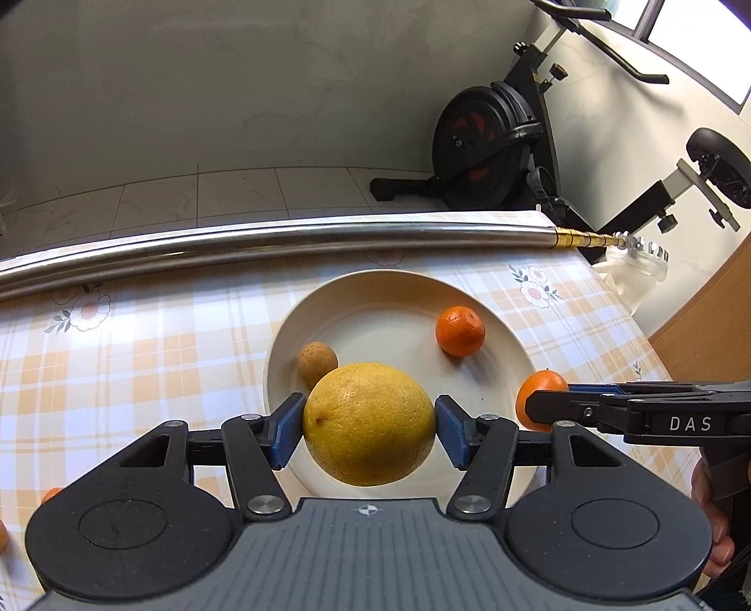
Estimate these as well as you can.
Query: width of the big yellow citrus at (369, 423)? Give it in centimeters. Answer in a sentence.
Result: From the image, the width of the big yellow citrus at (369, 423) is estimated at 5.0 centimeters.
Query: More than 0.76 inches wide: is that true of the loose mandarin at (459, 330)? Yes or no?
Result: Yes
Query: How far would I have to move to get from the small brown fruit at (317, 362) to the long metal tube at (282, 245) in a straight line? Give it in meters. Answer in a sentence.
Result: Measured point to point, the small brown fruit at (317, 362) and the long metal tube at (282, 245) are 0.118 meters apart.
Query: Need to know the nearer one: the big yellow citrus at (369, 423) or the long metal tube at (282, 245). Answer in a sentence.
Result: Of the big yellow citrus at (369, 423) and the long metal tube at (282, 245), the lower depth value goes to the big yellow citrus.
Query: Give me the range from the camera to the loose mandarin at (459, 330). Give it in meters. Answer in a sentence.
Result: From the viewpoint of this photo, the loose mandarin at (459, 330) is 0.249 meters away.
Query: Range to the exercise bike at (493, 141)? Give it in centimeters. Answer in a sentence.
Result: The camera is separated from the exercise bike at (493, 141) by 94.1 centimeters.
